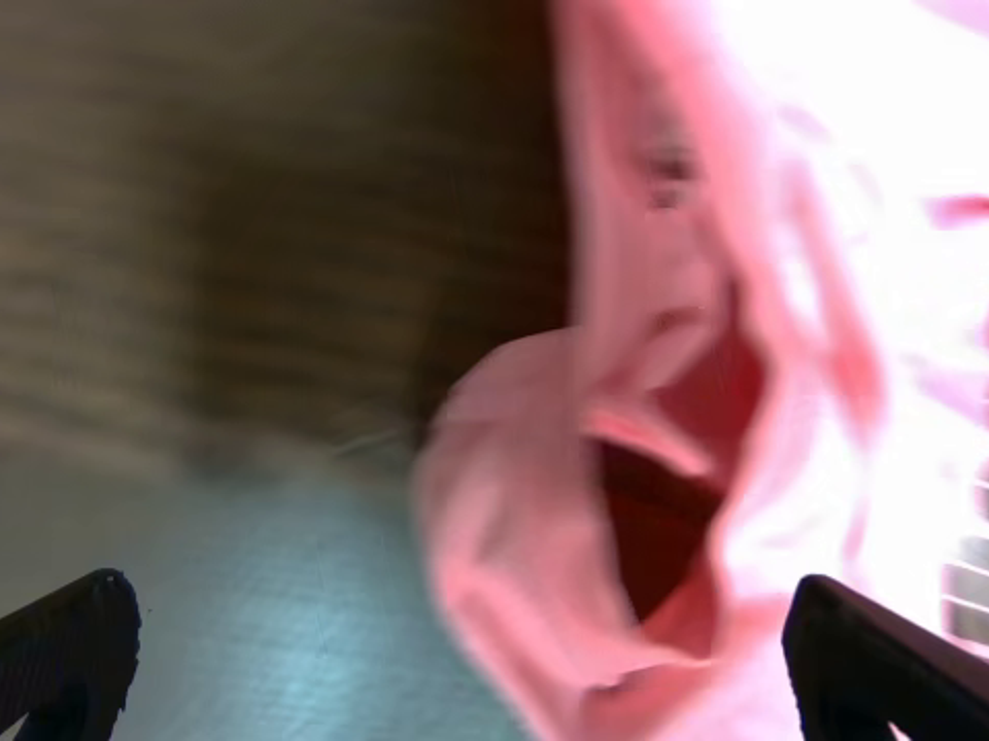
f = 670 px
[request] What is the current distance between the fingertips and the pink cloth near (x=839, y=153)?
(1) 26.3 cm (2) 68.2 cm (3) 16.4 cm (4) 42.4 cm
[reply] (3) 16.4 cm
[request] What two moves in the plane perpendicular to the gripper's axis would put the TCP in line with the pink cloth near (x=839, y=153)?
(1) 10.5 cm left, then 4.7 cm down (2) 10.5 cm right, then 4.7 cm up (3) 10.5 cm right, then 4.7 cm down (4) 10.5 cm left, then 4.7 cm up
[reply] (2) 10.5 cm right, then 4.7 cm up
